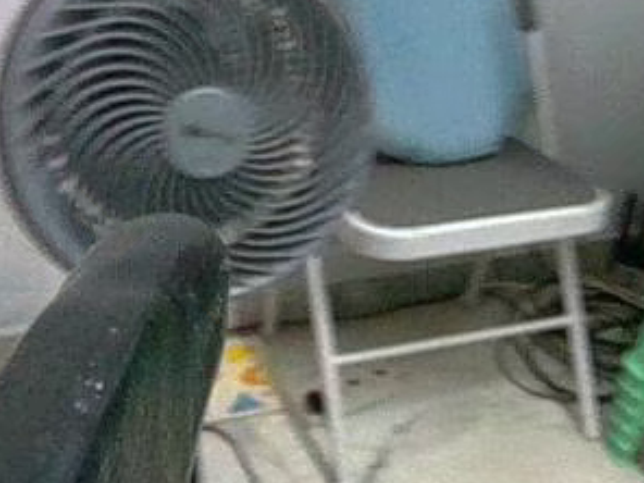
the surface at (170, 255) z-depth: 9 centimeters
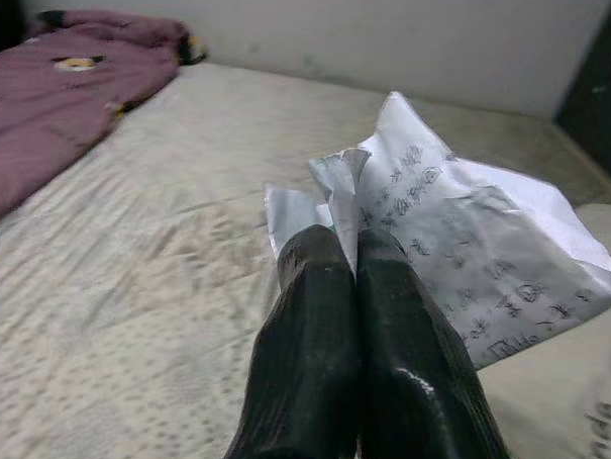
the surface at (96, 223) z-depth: 68 centimeters
